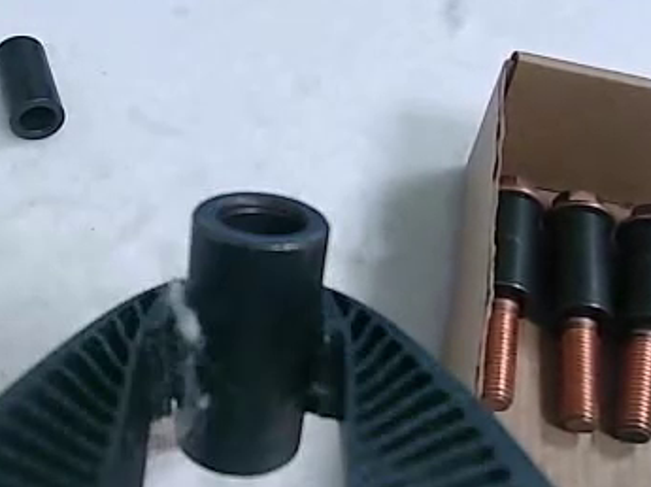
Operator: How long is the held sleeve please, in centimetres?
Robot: 4.4 cm
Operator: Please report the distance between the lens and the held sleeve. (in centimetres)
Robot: 12.0 cm
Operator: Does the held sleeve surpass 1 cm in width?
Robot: yes
